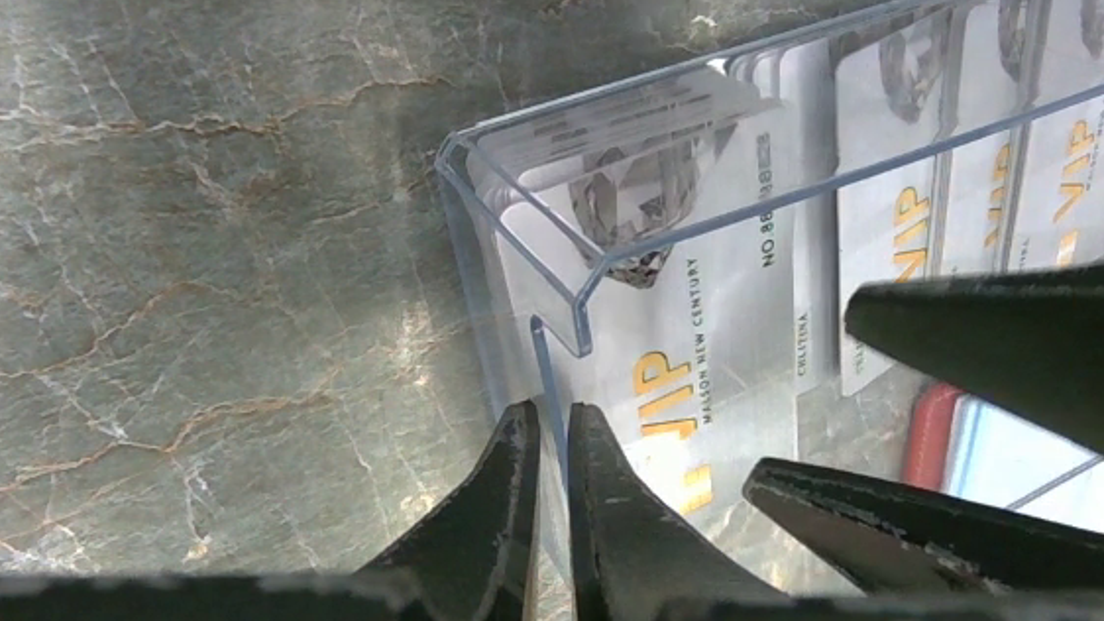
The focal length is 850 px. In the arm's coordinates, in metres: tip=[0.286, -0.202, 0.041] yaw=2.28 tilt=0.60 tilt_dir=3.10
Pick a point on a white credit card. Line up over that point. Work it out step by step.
White credit card: pixel (892, 73)
Spot straight below the gripper: (488, 341)
Gap right in the picture ~ 0.091 m
Gap up in the picture ~ 0.050 m
Picture right, in the arm's axes = (cos(yaw), sin(yaw)) = (cos(2.28), sin(2.28)) = (-0.651, 0.759)
Picture up, in the arm's axes = (-sin(yaw), cos(yaw)) = (-0.759, -0.651)
Move = gap right * picture right + gap up * picture up = 0.091 * (-0.651, 0.759) + 0.050 * (-0.759, -0.651) = (-0.097, 0.037) m
Goal = tip + move = (0.286, -0.202) + (-0.097, 0.037) = (0.189, -0.165) m
Length of the move = sqrt((-0.097)**2 + 0.037**2) = 0.104 m
Lined up to begin with (within 0.02 m)? 0.104 >= 0.02, so no
